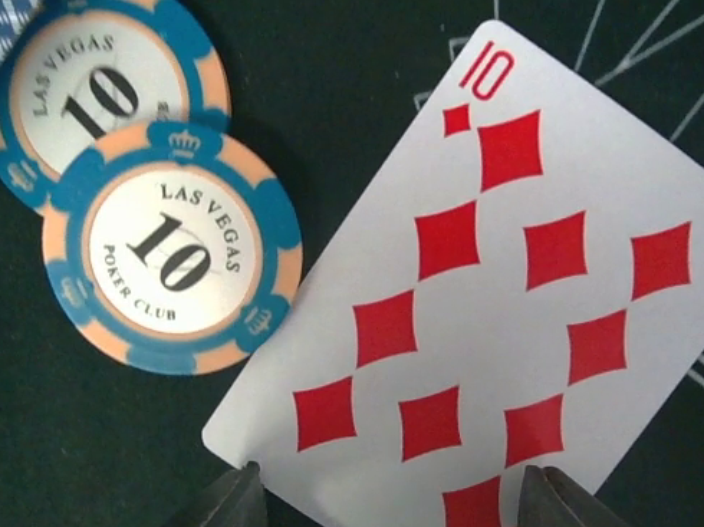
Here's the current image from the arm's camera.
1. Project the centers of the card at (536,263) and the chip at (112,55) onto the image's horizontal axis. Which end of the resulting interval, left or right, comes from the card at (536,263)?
Right
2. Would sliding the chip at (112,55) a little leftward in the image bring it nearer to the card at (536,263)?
No
